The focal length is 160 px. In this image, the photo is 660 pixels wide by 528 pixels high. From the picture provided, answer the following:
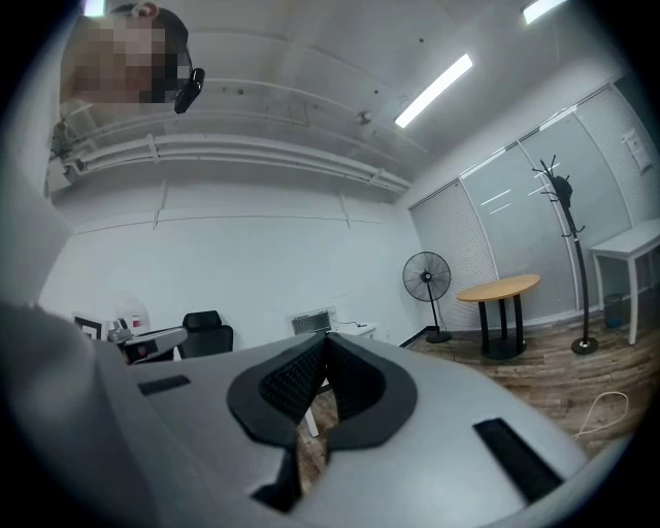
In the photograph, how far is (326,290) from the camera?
1.837 metres

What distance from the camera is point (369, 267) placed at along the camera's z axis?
223.4 cm

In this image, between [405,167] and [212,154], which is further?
[405,167]

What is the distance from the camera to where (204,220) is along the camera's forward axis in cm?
142.6

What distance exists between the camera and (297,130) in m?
2.059

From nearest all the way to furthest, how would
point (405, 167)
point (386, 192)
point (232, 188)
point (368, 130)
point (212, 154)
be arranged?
1. point (212, 154)
2. point (232, 188)
3. point (368, 130)
4. point (405, 167)
5. point (386, 192)

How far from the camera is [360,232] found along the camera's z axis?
2.347 m

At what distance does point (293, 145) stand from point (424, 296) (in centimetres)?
271.5

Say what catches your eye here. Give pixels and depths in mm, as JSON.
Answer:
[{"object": "standing fan", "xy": [425, 275], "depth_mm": 2148}]

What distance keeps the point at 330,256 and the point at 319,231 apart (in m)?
0.361

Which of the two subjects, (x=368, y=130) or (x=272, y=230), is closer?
(x=272, y=230)

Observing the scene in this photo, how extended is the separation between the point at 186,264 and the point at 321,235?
1.585 m

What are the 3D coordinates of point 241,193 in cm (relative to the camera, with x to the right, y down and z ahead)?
(-109.1, -82.0, 171.0)

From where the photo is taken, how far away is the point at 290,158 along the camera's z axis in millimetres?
1623

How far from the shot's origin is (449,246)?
2.137 metres

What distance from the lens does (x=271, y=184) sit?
1.936 metres

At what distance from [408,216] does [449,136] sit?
1589 mm

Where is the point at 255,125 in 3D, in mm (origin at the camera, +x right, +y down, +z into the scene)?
(-1125, -2034, 1796)
